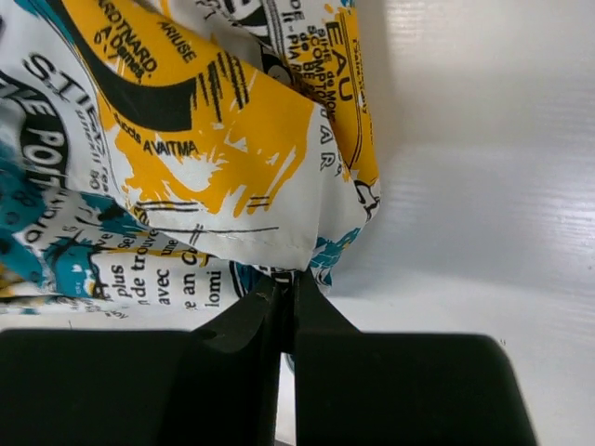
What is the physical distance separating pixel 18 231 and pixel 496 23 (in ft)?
0.679

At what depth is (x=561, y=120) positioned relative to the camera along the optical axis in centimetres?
15.2

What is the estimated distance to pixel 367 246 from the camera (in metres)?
0.215

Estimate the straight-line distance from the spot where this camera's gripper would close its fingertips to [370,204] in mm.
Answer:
44

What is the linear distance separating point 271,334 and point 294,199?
2.17 inches

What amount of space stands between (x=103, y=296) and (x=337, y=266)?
13.1cm

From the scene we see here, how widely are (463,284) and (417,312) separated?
3.5 cm

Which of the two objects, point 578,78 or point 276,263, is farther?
point 578,78

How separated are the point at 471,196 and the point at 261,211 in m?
0.115

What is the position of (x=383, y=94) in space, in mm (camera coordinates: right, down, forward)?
(36, -59, 171)

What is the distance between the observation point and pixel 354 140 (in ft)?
0.480

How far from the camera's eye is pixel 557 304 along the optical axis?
0.631 feet

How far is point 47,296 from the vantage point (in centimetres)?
16.1

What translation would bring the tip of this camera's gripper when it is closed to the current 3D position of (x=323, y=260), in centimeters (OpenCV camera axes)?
(1.3, -0.2, 0.3)

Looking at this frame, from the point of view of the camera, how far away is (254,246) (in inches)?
4.72

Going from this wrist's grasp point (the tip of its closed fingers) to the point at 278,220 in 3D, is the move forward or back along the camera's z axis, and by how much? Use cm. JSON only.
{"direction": "back", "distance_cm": 2.8}

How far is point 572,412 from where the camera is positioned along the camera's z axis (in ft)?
0.732

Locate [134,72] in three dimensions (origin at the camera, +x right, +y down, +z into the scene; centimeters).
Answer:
(-5.3, -4.6, 11.2)

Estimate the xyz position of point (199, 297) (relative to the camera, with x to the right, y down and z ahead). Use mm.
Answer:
(-41, 30, 140)

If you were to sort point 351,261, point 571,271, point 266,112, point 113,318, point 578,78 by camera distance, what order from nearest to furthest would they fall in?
point 266,112
point 578,78
point 571,271
point 351,261
point 113,318

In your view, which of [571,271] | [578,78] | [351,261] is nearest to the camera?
[578,78]

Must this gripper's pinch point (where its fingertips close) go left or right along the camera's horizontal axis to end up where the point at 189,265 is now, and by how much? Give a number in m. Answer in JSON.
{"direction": "left", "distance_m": 0.039}

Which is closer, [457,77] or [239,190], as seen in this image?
[239,190]

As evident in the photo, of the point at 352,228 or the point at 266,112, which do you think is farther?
the point at 352,228

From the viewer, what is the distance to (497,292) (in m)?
0.200

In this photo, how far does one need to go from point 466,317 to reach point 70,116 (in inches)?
8.84

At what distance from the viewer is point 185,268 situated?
14.0cm
